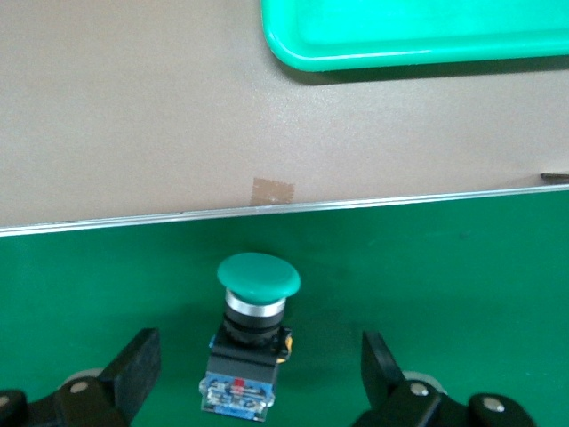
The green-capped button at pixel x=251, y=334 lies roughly 0.3 inches from the fingertips.
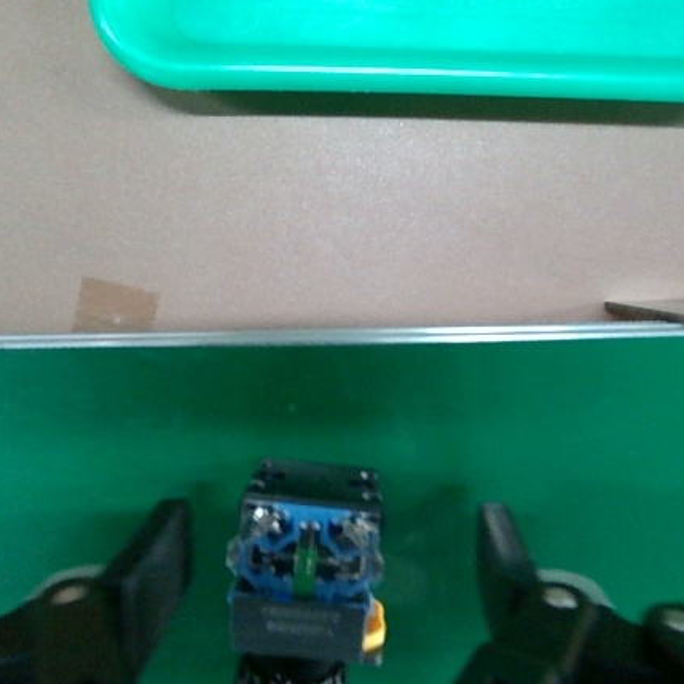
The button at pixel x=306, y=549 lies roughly 1.3 inches from the fingertips.
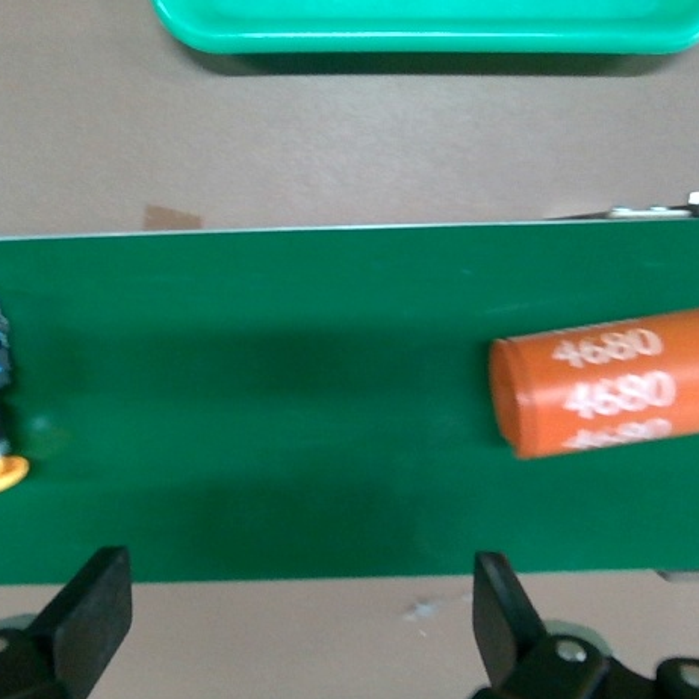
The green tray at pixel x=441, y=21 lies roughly 9.5 inches from the fingertips.
